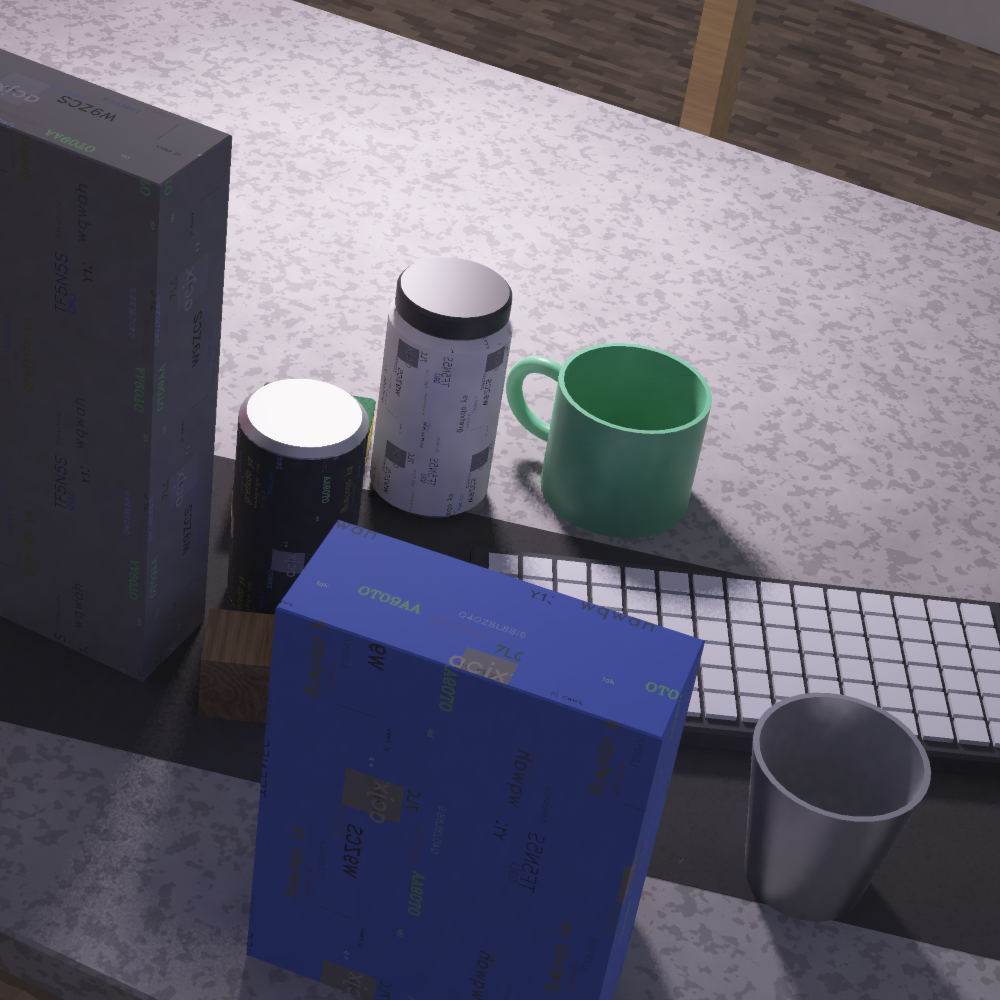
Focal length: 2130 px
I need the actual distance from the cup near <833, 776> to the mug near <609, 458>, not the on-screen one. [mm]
Looks like 244 millimetres.
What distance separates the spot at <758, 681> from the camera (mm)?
Around 1117 millimetres.
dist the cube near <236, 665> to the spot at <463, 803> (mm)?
They're about 229 millimetres apart.
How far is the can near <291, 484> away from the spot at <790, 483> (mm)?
Somewhere around 360 millimetres.
